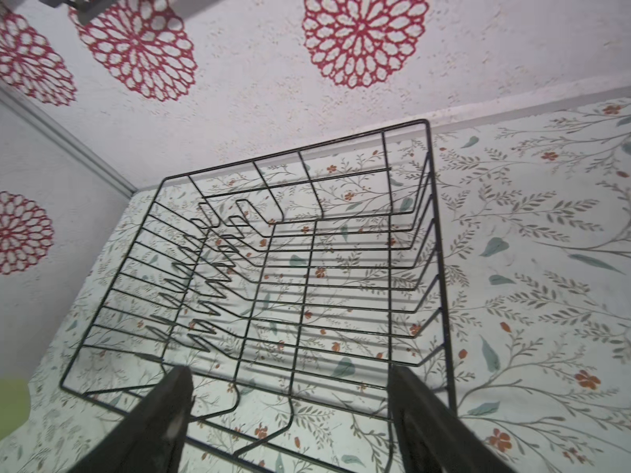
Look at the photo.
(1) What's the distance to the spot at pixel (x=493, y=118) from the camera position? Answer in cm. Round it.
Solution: 43
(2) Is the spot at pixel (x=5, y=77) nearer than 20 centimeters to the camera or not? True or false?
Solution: False
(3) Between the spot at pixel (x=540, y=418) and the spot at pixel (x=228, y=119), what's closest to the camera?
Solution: spot at pixel (x=540, y=418)
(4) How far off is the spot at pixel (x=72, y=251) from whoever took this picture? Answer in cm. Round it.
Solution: 64
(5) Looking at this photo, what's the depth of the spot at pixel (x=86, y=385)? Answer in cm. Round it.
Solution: 45
